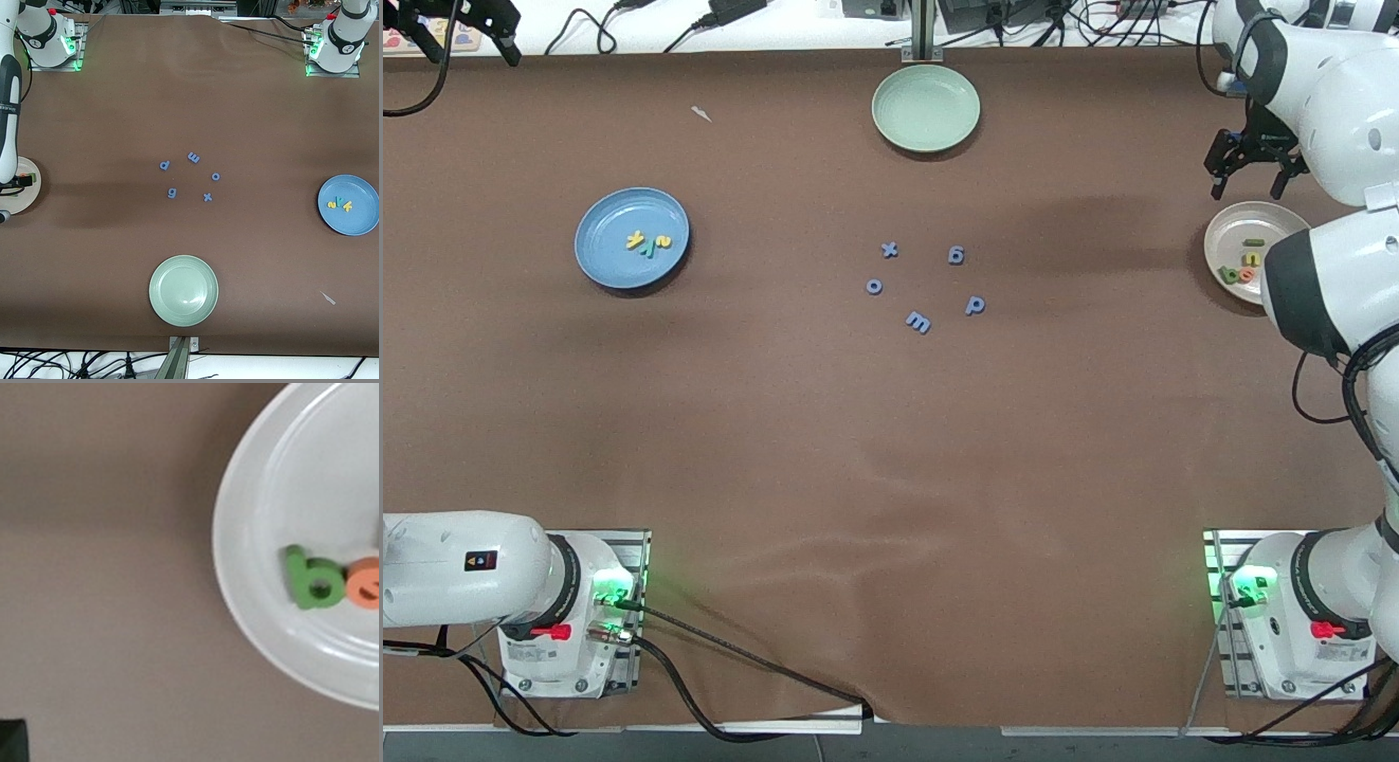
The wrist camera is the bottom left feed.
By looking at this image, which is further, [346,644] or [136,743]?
[136,743]

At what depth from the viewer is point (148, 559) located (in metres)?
0.306

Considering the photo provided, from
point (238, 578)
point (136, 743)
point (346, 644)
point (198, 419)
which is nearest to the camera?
point (198, 419)

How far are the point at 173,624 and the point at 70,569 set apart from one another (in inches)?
2.27

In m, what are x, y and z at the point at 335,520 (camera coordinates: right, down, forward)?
(0.063, -0.023, 0.272)

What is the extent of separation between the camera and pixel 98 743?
1.283ft

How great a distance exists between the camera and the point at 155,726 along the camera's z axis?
37.6 cm

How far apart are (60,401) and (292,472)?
0.099 m

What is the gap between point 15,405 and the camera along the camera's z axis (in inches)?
10.49

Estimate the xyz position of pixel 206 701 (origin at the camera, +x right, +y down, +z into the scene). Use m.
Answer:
(0.010, 0.070, 0.359)

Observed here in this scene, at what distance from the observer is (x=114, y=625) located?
1.094 feet

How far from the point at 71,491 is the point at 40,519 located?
2.2 cm

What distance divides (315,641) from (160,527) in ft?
0.298

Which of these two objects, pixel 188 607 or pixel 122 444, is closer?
pixel 122 444

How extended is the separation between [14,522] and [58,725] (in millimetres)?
138

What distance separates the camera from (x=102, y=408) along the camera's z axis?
262mm

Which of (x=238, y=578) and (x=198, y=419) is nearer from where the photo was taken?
(x=198, y=419)

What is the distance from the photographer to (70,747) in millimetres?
397

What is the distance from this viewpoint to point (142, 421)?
0.263 m

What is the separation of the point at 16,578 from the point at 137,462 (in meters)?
0.092

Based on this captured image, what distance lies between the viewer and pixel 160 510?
0.945ft

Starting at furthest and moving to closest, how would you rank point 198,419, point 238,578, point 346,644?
point 346,644 → point 238,578 → point 198,419

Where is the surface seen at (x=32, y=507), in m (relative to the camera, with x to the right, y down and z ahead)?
(-0.070, -0.030, 0.296)
